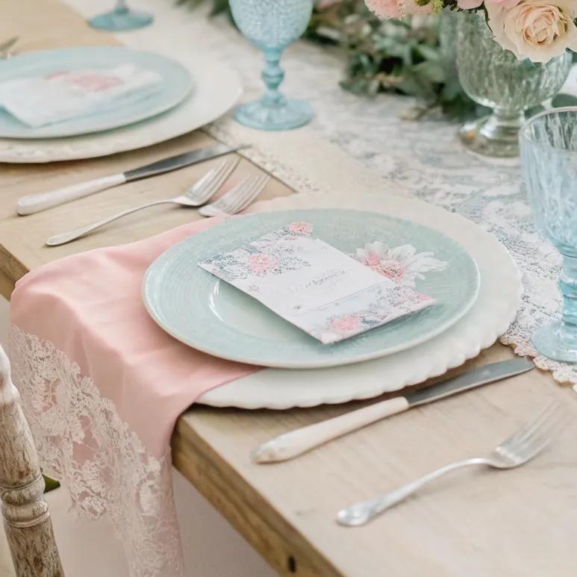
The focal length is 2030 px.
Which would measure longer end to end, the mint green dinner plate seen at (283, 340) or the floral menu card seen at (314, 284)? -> The mint green dinner plate, by longest dimension.
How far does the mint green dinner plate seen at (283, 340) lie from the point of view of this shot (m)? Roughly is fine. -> The mint green dinner plate seen at (283, 340) sits about 1.4 meters away.
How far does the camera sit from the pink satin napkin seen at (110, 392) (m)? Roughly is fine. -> Roughly 1.4 meters from the viewpoint.
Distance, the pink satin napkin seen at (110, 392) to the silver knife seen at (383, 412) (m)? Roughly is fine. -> That's roughly 0.2 meters.
